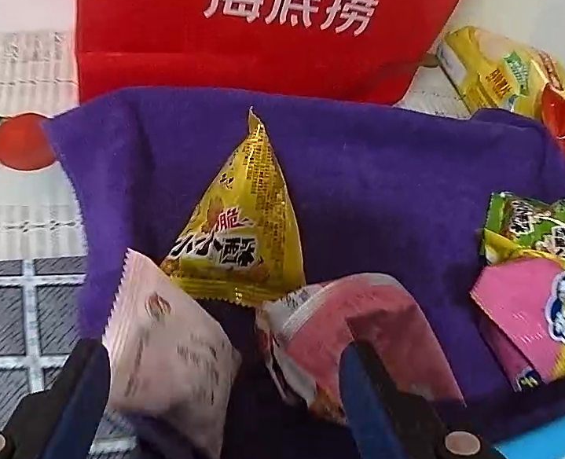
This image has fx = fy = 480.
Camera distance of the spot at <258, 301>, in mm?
219 mm.
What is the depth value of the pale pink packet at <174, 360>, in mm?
151 mm.
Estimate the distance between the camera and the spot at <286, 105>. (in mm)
270 mm.
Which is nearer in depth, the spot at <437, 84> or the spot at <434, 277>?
The spot at <434, 277>.
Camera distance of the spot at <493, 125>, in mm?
333 mm.
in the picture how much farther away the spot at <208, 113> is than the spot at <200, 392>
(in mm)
96 mm.
